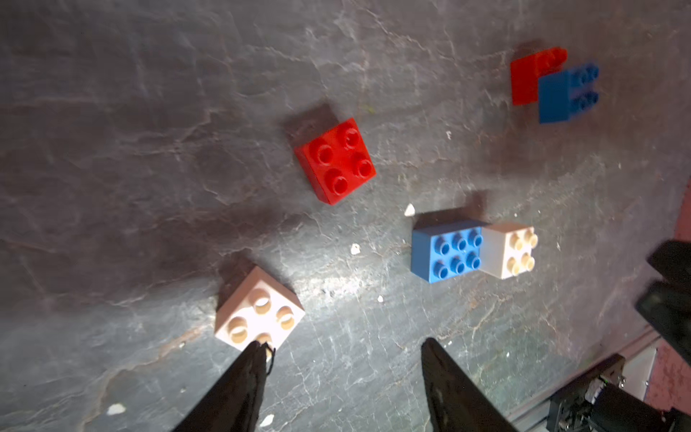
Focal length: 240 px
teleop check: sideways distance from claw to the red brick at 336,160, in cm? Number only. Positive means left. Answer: 0.4
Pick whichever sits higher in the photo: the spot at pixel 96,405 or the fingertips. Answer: the fingertips
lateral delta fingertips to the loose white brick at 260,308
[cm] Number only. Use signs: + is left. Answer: 4.1
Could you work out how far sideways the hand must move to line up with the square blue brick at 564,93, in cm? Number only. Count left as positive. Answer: -15.4
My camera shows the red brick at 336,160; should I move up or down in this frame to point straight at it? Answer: up
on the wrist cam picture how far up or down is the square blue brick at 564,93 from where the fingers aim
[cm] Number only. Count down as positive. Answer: -8.2
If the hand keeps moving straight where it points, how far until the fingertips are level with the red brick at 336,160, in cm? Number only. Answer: 6.0
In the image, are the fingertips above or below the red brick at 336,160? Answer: below
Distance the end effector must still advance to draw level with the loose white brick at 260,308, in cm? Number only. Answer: 2.5
